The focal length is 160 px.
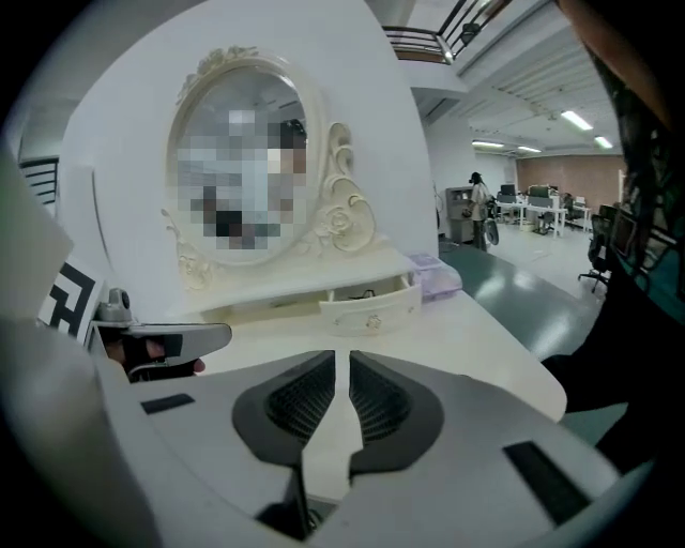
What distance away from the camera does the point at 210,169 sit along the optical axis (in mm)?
350

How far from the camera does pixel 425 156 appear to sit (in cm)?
34.9

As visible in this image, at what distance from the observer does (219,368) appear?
0.258 m

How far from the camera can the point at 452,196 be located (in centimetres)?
256.1

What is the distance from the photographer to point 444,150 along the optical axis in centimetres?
238.9

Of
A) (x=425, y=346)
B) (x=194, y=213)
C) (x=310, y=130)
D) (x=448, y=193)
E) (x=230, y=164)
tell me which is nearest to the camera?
(x=425, y=346)

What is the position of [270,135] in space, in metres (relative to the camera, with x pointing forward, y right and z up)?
(0.316, -0.177, 0.346)

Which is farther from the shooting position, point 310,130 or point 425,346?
point 310,130

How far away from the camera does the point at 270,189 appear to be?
364mm

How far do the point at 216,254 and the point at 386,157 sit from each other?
0.536m

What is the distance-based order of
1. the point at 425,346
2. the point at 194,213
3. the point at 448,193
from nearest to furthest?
1. the point at 425,346
2. the point at 194,213
3. the point at 448,193

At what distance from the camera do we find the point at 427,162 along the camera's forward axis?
13.95 inches

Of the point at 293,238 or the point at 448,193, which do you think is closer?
the point at 293,238

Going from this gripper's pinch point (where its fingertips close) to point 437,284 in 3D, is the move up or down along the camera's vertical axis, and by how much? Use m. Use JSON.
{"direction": "up", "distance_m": 0.029}

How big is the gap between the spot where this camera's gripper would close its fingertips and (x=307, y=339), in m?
0.220

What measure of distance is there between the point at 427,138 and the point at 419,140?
333.1 centimetres

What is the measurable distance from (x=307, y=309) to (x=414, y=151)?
0.503 m

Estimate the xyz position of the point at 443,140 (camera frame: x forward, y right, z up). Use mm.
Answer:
(2313, 2014, 2576)

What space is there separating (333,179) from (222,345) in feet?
1.200

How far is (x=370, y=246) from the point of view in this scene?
1.309 feet

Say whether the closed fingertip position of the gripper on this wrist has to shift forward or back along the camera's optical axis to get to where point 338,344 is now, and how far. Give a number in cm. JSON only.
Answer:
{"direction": "forward", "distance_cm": 16.9}

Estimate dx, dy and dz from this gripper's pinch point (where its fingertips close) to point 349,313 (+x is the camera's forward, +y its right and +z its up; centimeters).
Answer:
(15.3, 2.2, -1.4)

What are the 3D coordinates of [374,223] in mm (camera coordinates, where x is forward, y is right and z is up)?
(375, 81, 119)

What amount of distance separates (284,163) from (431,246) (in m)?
0.459

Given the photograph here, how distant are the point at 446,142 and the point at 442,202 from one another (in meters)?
1.244

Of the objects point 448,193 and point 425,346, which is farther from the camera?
point 448,193

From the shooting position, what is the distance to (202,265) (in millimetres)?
429
